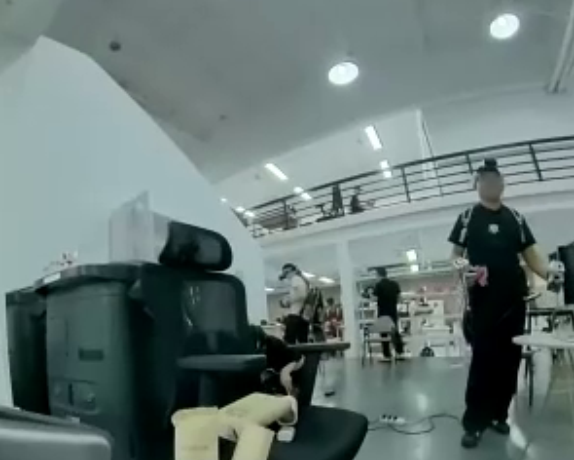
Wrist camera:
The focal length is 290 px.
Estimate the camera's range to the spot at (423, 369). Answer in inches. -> 160.8 inches
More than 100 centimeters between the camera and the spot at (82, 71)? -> yes
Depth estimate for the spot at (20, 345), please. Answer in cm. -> 102.0 centimeters
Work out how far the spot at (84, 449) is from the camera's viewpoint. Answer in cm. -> 7.5 centimeters
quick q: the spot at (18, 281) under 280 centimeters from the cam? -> yes
